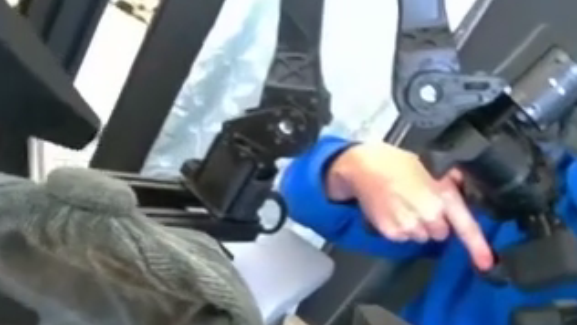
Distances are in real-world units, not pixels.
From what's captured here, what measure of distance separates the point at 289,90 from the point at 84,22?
0.226 m

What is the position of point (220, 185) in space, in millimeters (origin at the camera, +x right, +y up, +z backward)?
(-65, -22, -553)

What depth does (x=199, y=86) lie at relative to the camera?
242.9 cm

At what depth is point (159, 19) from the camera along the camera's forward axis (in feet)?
7.498

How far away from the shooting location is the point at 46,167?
326mm

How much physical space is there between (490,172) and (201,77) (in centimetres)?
199.2

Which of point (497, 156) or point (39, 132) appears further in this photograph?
point (497, 156)

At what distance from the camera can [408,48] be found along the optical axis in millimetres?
516

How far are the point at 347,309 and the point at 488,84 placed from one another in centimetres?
50.9

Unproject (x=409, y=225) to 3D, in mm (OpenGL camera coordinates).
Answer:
(120, -64, -596)

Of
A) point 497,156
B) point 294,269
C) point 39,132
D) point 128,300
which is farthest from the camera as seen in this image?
point 294,269

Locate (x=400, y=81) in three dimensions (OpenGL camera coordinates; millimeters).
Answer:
(93, 67, -516)

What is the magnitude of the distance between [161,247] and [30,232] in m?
0.030

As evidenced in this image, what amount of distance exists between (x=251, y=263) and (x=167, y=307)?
54.2 cm

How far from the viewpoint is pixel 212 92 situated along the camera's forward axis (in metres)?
2.425

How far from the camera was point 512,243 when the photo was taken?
589 mm

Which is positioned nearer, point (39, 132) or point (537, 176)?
point (39, 132)

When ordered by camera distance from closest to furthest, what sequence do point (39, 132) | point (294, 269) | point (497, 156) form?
point (39, 132) < point (497, 156) < point (294, 269)

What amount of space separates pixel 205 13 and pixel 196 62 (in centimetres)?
22.3

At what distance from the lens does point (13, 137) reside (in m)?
0.339

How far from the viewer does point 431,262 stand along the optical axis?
0.875 metres

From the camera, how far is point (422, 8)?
1.692 ft

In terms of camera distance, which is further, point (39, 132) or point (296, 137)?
point (296, 137)
